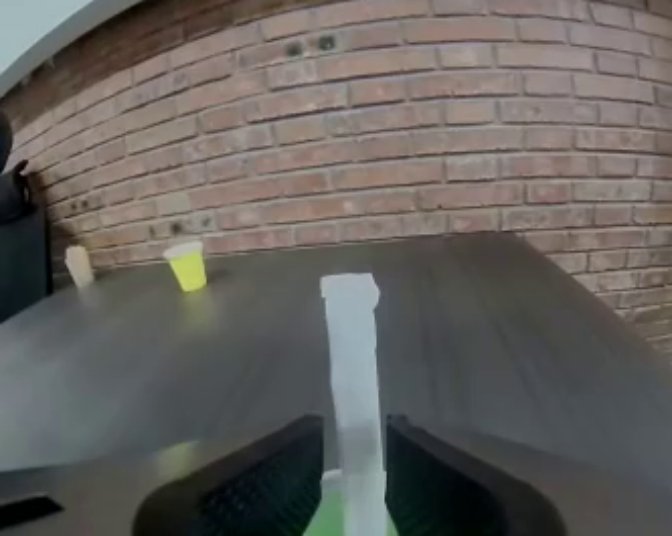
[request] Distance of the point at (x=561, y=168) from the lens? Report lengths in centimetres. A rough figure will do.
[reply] 55
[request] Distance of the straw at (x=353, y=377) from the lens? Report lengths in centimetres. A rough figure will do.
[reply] 10
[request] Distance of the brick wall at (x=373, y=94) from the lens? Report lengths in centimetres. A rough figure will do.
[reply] 57
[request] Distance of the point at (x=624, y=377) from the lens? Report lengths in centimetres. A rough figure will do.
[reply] 20
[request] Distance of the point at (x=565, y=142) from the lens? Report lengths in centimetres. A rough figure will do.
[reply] 53
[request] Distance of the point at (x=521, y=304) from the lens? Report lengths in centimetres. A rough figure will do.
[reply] 35
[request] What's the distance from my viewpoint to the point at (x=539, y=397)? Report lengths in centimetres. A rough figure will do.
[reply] 21
